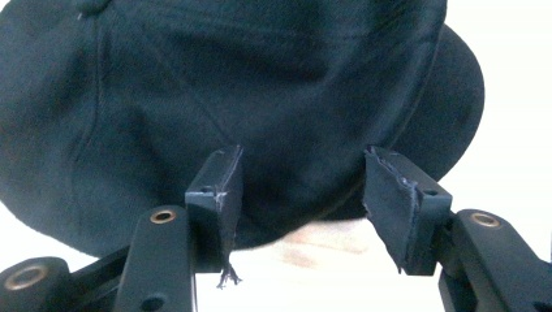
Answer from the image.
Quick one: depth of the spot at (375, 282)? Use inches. Roughly 6.9 inches.
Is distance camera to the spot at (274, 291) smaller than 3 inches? Nope.
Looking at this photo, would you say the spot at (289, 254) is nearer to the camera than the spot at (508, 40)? Yep.
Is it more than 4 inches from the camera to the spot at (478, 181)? Yep.
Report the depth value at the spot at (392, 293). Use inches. Roughly 6.9 inches.
